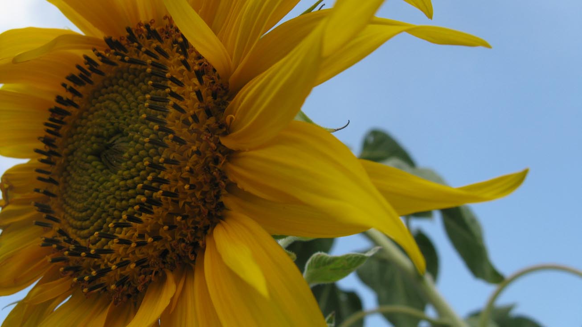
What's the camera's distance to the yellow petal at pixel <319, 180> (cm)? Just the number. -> 32.4
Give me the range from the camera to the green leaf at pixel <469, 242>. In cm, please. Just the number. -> 66.9
